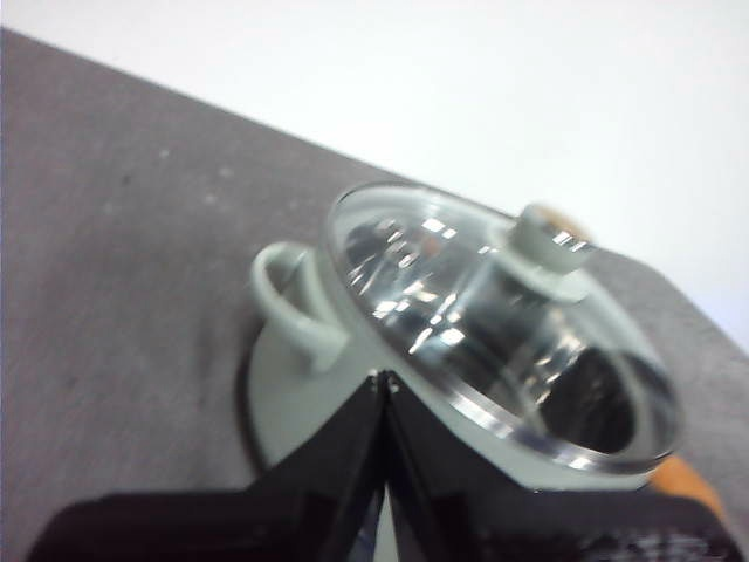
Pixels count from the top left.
Query: From the tips of the fingers, how far forward along the approach axis is the pot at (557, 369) in m? A rough figure will do. Answer in a sentence.
Result: Along where the gripper points, the separation between its tips and the pot is 0.23 m.
Query: From the jaws, how far left or right is the pot in m? A rough figure will do. Answer in a sentence.
Result: The horizontal offset in the image from the tool tip to the pot is 0.13 m to the right.
